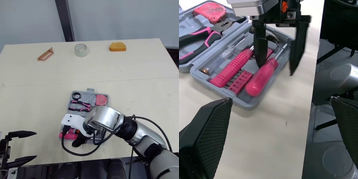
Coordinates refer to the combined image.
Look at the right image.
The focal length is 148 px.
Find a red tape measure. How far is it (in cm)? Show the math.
Pixel: (210, 9)
Edges: (198, 6), (225, 18)
Span in the image = √((225 − 198)² + (18 − 6)²) = 30 px
Real span ≈ 6.2 cm
Distance from the camera = focal length × real span / span in the image = 148 × 6.2 / 30 = 30.6 cm
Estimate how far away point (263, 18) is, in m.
0.195
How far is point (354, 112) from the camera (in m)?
0.075
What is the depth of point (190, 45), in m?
0.269
